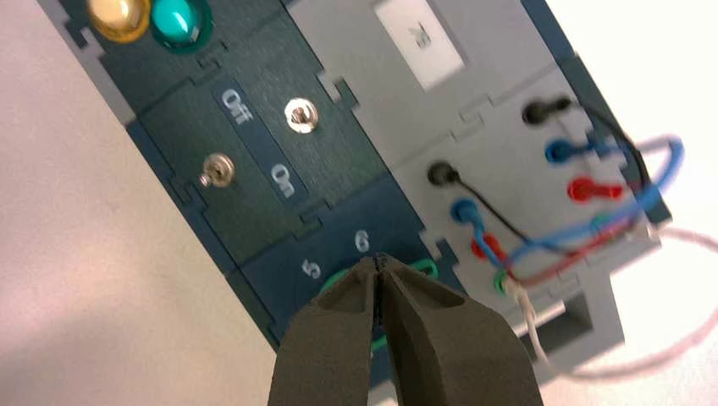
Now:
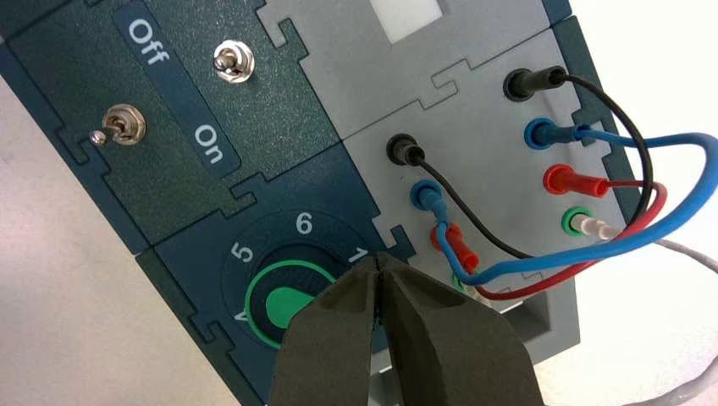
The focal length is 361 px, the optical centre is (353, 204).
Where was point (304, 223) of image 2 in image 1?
[362, 242]
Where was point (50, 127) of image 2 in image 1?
[164, 176]
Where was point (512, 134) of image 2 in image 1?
[534, 154]
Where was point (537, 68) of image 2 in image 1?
[548, 99]
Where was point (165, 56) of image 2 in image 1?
[249, 116]
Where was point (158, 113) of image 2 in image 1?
[244, 160]
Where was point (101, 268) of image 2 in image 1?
[183, 297]
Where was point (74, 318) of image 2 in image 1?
[160, 343]
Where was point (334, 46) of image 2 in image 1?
[379, 96]
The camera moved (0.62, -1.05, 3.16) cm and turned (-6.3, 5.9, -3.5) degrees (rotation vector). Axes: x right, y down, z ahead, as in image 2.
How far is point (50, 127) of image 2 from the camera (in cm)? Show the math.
Same point in image 1: (164, 176)
Lens distortion: small
With the camera's turn undone = (164, 176) rotated by (6.3, -5.9, 3.5) degrees = (113, 119)
Shift in x = 113 − 50 = 63 px
Pixels from centre = 113 − 353 = -240 px
Depth = (focal length × move right − pixels from centre × move ahead) / shift = (361 × 0.62 − (-240) × 3.16) / 63 = (223.82 − (-758.4)) / 63 = 982.22 / 63 = 15.6 cm
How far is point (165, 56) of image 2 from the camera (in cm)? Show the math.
Same point in image 1: (249, 116)
Lens distortion: small
With the camera's turn undone = (249, 116) rotated by (6.3, -5.9, 3.5) degrees = (210, 61)
Shift in x = 210 − 165 = 45 px
Pixels from centre = 210 − 353 = -143 px
Depth = (focal length × move right − pixels from centre × move ahead) / shift = (361 × 0.62 − (-143) × 3.16) / 45 = (223.82 − (-451.88)) / 45 = 675.7 / 45 = 15.0 cm
